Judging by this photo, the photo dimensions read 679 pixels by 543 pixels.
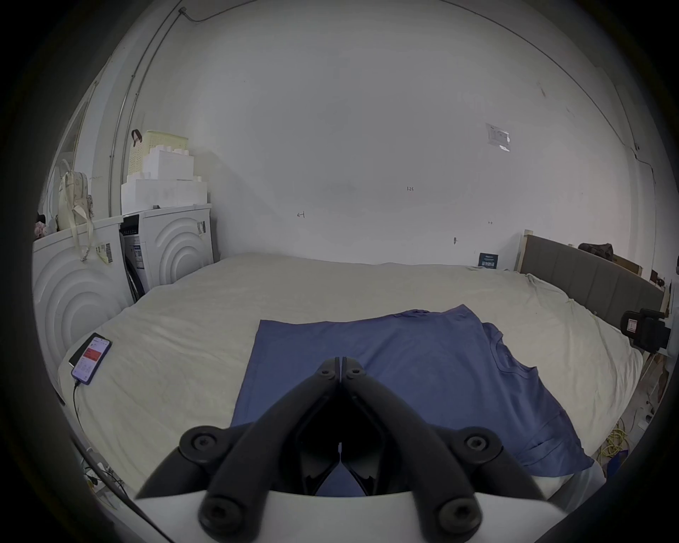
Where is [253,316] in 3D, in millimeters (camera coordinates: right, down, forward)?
(-243, 126, 523)

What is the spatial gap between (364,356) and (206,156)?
1.564 m

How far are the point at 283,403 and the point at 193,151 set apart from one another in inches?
68.37

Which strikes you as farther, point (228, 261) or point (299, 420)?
point (228, 261)

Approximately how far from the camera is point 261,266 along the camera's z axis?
0.951 metres

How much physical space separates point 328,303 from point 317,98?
120.3 centimetres

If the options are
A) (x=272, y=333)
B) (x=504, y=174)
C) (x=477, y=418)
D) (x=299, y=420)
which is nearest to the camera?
(x=299, y=420)

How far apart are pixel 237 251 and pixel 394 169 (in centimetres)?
114.4

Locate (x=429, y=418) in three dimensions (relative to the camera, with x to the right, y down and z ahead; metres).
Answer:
(0.147, 0.241, 0.251)

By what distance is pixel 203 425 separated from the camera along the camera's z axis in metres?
0.205

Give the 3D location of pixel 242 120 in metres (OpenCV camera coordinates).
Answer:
(-0.650, -1.013, 0.977)

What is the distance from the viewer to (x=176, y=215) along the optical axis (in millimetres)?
769

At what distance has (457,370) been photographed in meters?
0.346

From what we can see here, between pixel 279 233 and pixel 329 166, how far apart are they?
0.508 metres

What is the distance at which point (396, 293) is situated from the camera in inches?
28.87

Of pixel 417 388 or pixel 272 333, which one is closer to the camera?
pixel 417 388

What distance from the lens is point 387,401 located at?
0.220 ft

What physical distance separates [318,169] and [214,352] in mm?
1063

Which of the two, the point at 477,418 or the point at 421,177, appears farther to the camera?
the point at 421,177

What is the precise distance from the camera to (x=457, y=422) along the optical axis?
23.3 centimetres

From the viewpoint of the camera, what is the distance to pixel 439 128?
0.927 m

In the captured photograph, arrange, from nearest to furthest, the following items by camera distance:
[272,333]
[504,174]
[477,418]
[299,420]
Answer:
1. [299,420]
2. [477,418]
3. [272,333]
4. [504,174]

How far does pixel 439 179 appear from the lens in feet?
3.386
